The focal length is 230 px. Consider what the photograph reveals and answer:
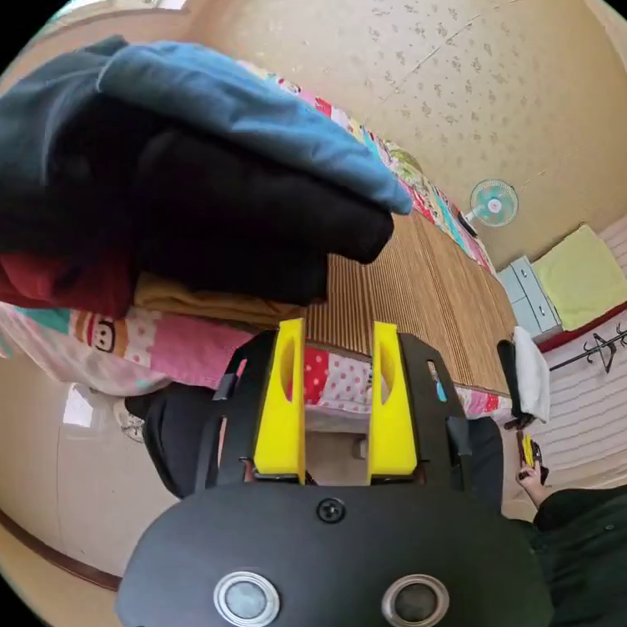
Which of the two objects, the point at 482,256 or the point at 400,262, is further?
the point at 482,256

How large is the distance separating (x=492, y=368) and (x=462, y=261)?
0.821m

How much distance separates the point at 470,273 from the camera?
1412mm

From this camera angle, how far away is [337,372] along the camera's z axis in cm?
49.9

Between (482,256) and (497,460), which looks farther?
(482,256)

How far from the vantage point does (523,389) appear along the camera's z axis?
0.926 meters

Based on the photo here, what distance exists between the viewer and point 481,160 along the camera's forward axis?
6.268 feet

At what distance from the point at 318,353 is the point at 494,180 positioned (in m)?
2.708

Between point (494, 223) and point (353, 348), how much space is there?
2.645 m

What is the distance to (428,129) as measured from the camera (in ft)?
5.850

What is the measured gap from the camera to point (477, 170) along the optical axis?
2024mm

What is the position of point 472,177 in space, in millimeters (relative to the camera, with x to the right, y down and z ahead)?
(1819, -1670, 2113)

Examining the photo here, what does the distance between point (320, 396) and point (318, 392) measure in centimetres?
1.1

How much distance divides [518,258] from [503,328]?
289.1 cm

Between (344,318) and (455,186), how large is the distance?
2.798 metres

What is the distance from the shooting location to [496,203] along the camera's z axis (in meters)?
1.890

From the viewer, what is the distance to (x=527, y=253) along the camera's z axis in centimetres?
284.3

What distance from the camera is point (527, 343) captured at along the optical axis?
102.4cm

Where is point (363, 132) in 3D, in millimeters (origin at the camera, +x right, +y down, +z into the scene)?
(397, -1631, 1721)

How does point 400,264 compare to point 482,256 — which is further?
point 482,256

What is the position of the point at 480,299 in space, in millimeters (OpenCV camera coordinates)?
(1086, -106, 1287)
